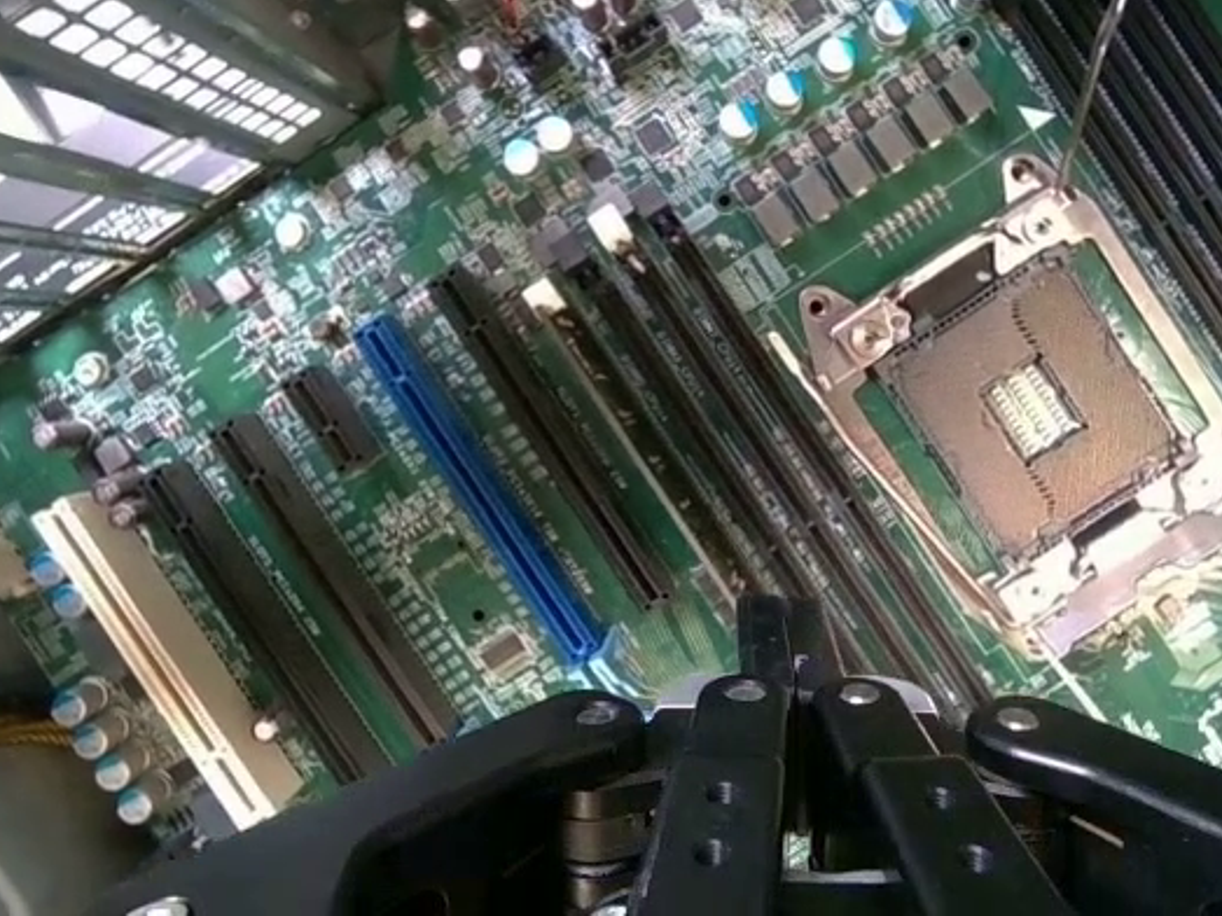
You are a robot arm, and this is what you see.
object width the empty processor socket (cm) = 4.8
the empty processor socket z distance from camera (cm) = 21.3
